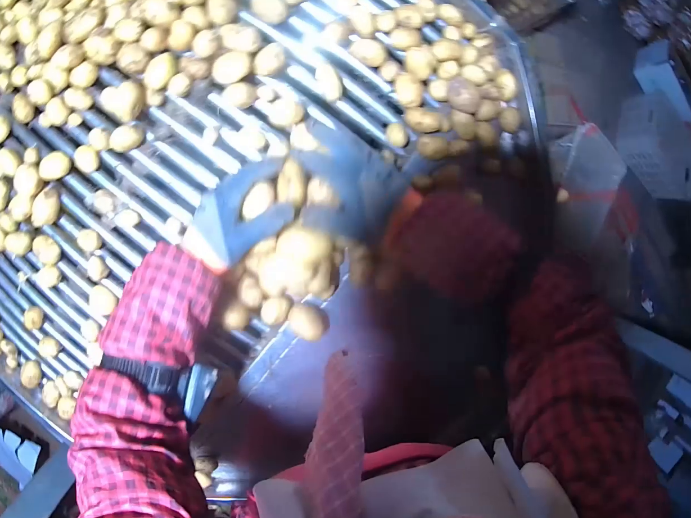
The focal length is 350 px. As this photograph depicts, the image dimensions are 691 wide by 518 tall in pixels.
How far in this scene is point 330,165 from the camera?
0.368 meters

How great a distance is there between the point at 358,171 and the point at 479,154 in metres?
0.243

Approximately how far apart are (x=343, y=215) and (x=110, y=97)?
0.335 meters

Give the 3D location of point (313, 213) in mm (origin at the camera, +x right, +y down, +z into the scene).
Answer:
(-34, -48, 368)

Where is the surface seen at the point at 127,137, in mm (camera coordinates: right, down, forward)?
(-274, -152, 357)

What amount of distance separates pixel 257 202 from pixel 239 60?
0.184 meters

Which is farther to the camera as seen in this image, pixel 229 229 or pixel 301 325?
pixel 301 325

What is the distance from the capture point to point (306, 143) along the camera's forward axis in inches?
15.61

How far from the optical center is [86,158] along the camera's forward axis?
357 millimetres

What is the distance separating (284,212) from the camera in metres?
0.345

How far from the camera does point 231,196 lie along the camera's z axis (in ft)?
1.125

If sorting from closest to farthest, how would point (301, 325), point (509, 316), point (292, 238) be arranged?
point (509, 316)
point (292, 238)
point (301, 325)

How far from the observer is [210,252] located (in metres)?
0.336

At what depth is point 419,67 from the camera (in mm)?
407

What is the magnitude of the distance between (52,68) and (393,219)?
19.05 inches

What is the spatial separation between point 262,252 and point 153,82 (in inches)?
10.16

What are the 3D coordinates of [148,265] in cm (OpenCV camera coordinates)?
(-20.0, 1.0, 31.5)

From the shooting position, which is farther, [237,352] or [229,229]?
[237,352]

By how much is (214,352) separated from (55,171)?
349 millimetres

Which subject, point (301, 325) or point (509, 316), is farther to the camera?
point (301, 325)

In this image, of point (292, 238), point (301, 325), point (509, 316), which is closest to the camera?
point (509, 316)

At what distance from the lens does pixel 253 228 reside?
0.337m

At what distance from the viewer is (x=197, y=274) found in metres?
0.325
